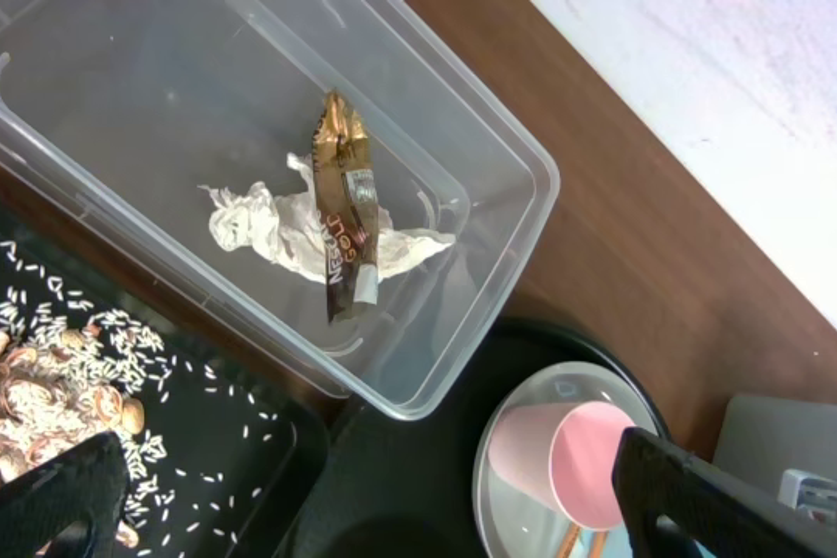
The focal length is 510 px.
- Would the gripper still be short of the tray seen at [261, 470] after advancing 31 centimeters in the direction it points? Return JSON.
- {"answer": false}
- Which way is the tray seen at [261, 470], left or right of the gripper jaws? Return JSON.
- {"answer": "left"}
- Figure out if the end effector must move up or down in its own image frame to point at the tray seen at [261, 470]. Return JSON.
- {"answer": "down"}
